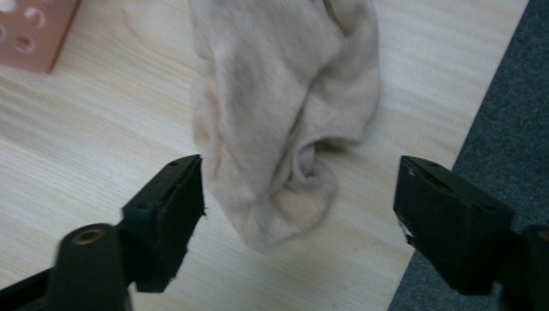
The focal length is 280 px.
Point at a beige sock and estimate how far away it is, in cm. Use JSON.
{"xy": [286, 93], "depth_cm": 16.0}
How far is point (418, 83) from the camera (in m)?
0.15
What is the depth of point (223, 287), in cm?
16.5
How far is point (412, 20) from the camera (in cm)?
15.4
